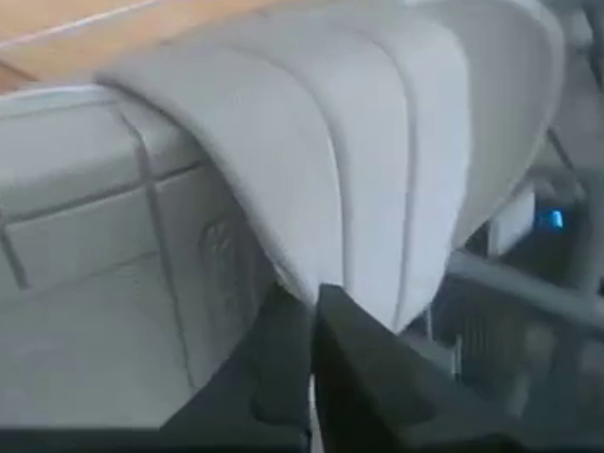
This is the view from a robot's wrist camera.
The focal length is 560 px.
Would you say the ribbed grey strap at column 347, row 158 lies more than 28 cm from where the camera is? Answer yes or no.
no

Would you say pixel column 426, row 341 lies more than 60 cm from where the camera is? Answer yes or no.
yes

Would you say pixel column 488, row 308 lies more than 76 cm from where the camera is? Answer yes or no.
yes

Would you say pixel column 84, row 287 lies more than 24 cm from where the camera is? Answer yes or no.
no

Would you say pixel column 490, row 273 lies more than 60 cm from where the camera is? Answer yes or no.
yes

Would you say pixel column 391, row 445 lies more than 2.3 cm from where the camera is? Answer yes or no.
yes

